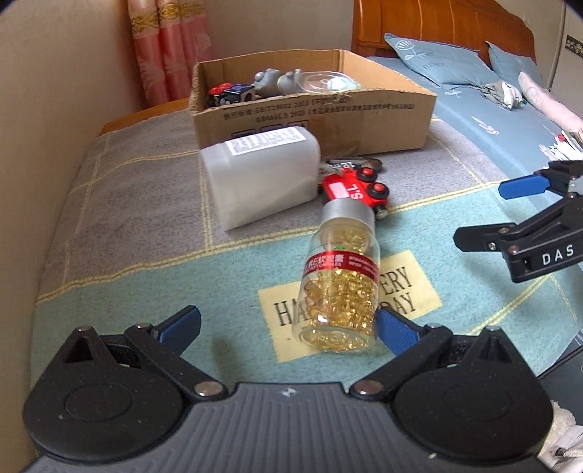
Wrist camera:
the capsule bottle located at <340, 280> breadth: 43mm
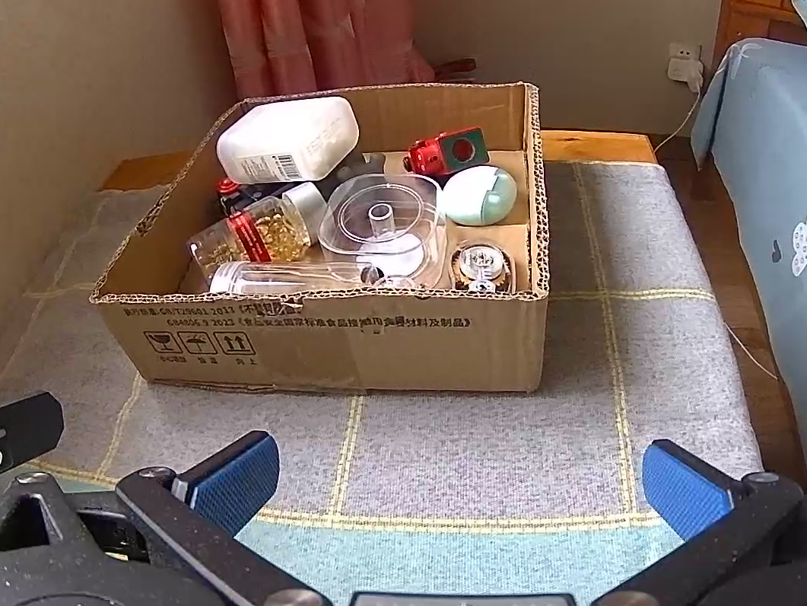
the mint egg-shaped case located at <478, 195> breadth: 53mm
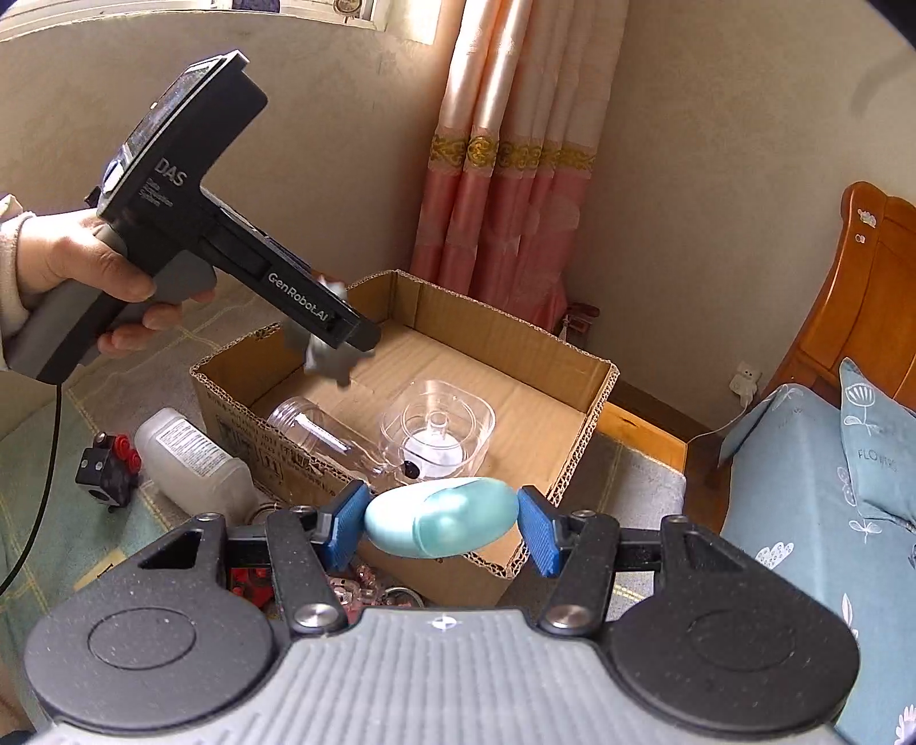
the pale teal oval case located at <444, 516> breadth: 23mm
